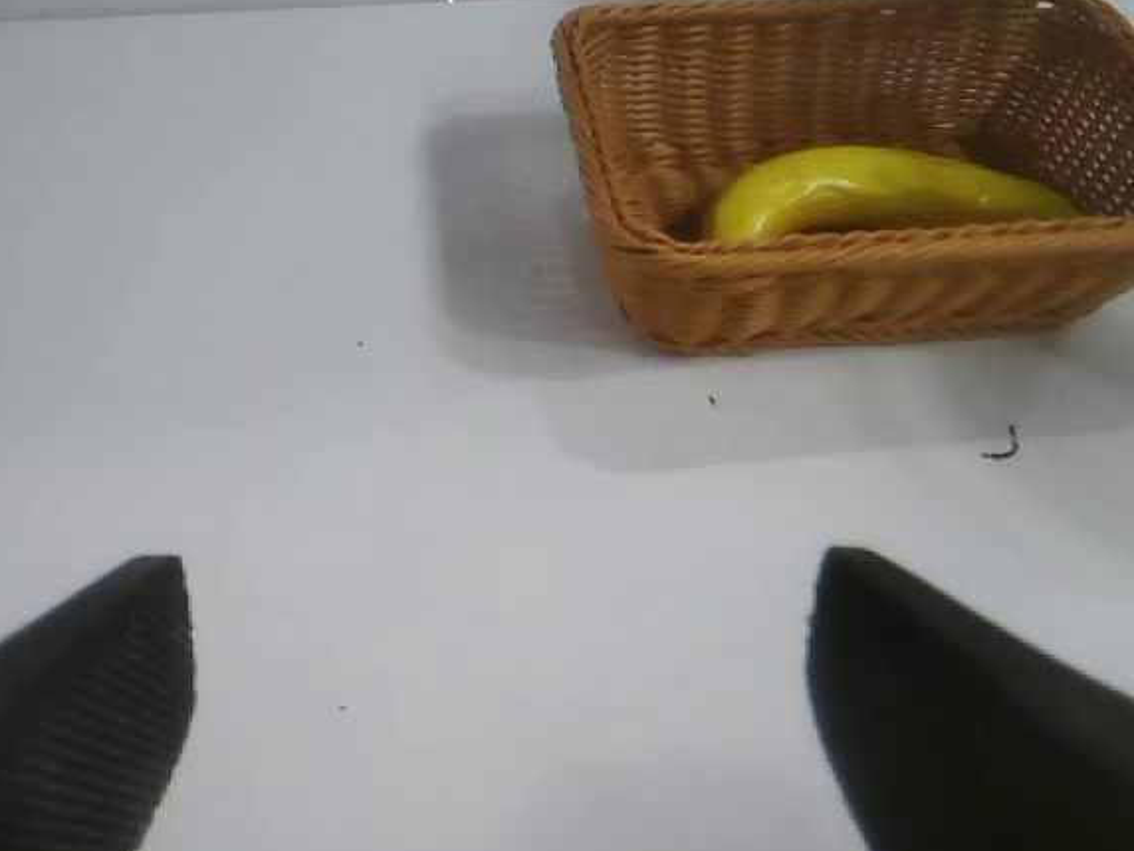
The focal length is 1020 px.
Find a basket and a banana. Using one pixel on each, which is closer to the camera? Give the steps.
Basket: at (817, 288), depth ~ 38.8 cm
Banana: at (877, 183), depth ~ 44.5 cm
Compare the depths: 38.8 < 44.5
Closer to the camera: basket
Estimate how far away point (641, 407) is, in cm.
41.9
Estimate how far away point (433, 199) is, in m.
0.498
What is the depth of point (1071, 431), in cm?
42.1
